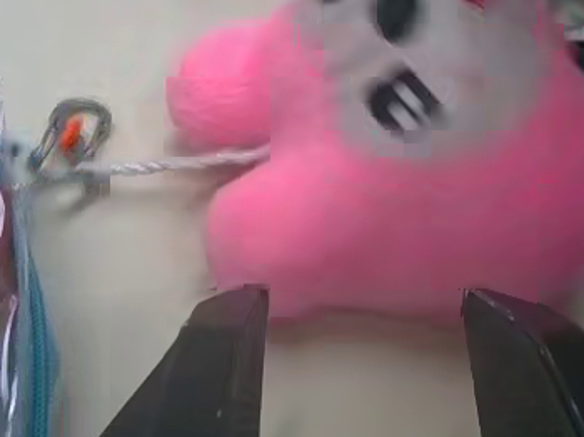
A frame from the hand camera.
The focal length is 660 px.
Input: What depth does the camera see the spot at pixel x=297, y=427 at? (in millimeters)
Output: about 146 millimeters
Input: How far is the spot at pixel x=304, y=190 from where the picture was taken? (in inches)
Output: about 5.6 inches
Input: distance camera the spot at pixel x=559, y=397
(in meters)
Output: about 0.066 meters
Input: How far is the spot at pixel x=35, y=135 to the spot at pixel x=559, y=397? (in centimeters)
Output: about 16.4 centimeters
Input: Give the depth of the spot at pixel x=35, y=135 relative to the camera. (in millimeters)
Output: about 189 millimeters
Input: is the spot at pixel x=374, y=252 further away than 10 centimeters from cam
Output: yes
